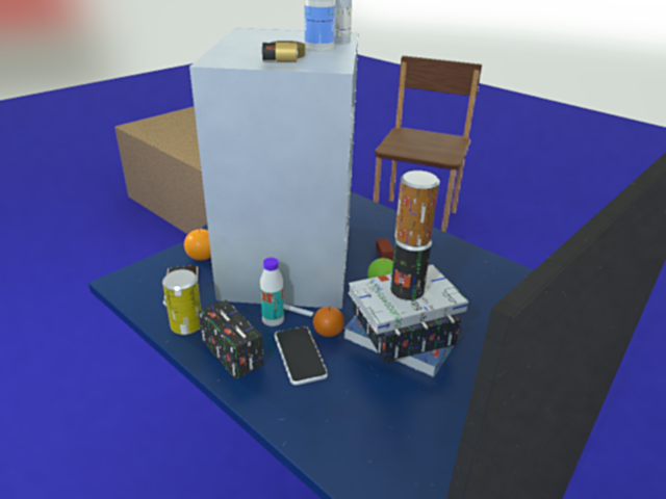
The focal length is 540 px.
Could you check if the book seen at 403,311 is closer to the camera than 46 cm?
no
distance camera the can seen at 182,301
Tell me briefly.
About 106 cm.
Could you estimate how far the phone seen at 301,356 is from the camera? Tell me briefly.
Depth: 105 cm.
what depth is the surface at 66,291 at
Tell me briefly.
Roughly 244 cm.
which is nearer, the surface at 559,301 or the surface at 313,257
Tell me briefly.
Going with the surface at 559,301.
What's the camera depth reading for the surface at 51,311? Tell me briefly.
232 cm, roughly.
